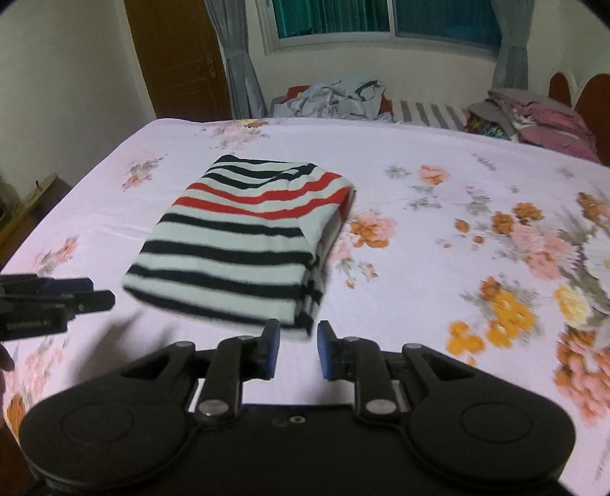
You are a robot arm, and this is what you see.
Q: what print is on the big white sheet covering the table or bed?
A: It has a floral print with orange, pink and yellow flowers.
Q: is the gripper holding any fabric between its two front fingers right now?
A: No, there's nothing between the two front fingers.
Q: Tell me how far into the scene the spot at x=348, y=374 sits, measured from the camera. No need to be exact. Reply in plain English.
A: The camera is 9 cm from the spot at x=348, y=374.
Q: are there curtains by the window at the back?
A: Yes, grey curtains hang on either side of the window.
Q: From the viewpoint of this shot, is the brown door near x=175, y=57 under 100 cm away?
A: no
Q: Hey, which is nearer the camera, the spot at x=216, y=155 or the spot at x=67, y=254? Reply in plain English.
A: The spot at x=67, y=254, by the look of it.
